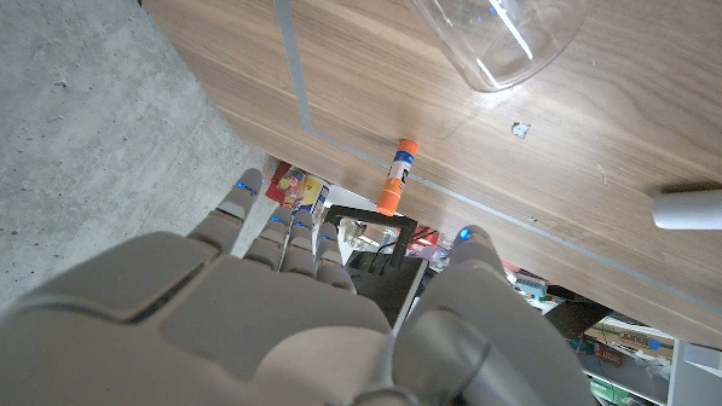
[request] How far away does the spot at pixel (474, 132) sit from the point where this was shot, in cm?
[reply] It's about 31.5 centimeters away.
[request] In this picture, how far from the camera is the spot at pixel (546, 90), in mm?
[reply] Its depth is about 232 millimeters.
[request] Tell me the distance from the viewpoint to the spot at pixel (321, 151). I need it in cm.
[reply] About 55.4 centimeters from the camera.
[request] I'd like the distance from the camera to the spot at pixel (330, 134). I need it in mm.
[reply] 466 millimeters from the camera.
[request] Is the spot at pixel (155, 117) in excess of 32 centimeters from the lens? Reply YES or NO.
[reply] YES
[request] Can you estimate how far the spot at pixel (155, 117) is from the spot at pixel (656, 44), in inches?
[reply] Roughly 23.6 inches.
